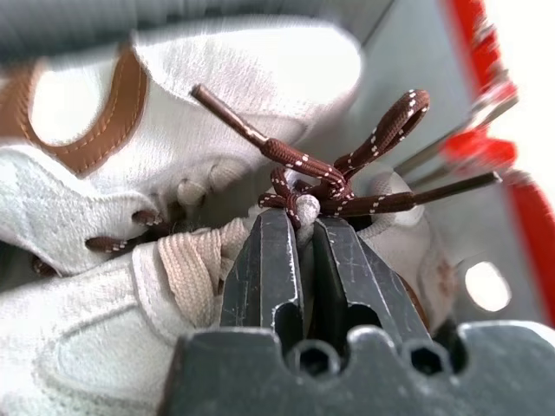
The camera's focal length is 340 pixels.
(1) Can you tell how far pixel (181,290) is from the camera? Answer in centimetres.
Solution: 10.3 cm
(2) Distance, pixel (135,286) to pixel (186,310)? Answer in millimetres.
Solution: 22 mm
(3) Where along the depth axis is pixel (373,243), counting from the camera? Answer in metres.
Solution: 0.109 m
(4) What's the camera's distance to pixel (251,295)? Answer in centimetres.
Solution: 6.4 cm
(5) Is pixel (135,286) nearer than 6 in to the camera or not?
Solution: yes
